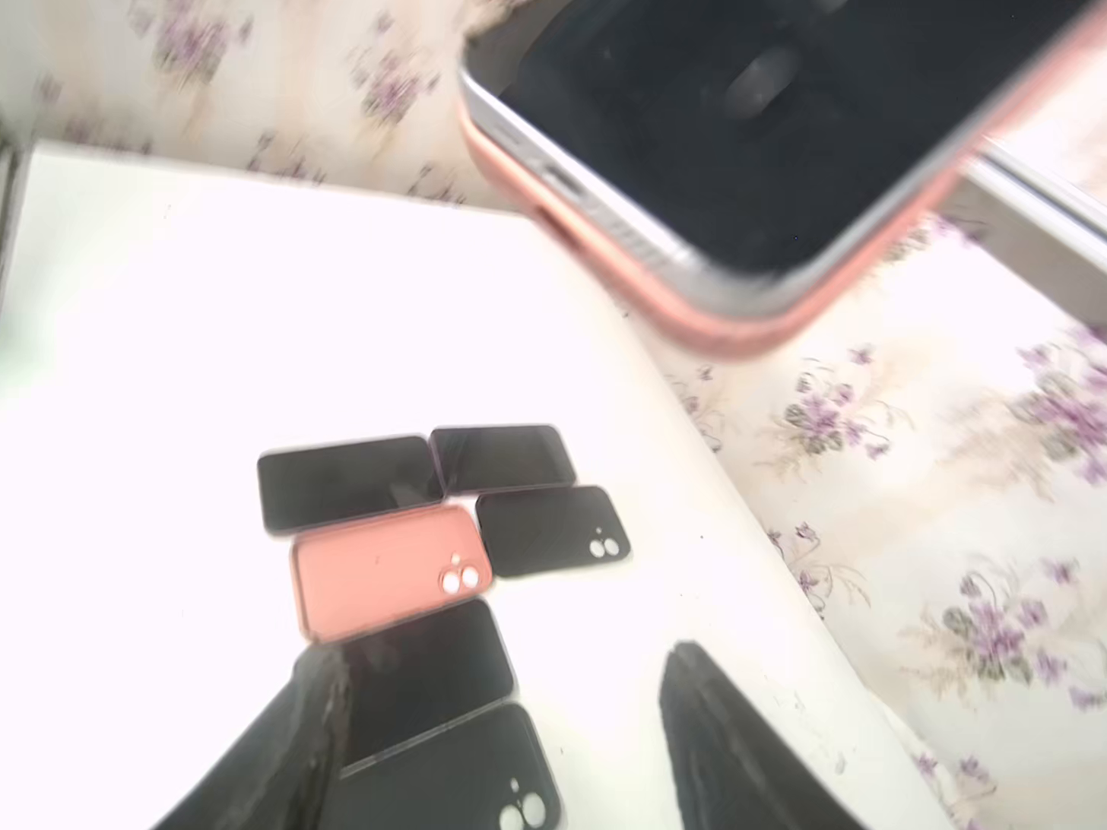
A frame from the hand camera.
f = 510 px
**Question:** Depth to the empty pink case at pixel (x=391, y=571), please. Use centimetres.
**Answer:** 40.2 centimetres

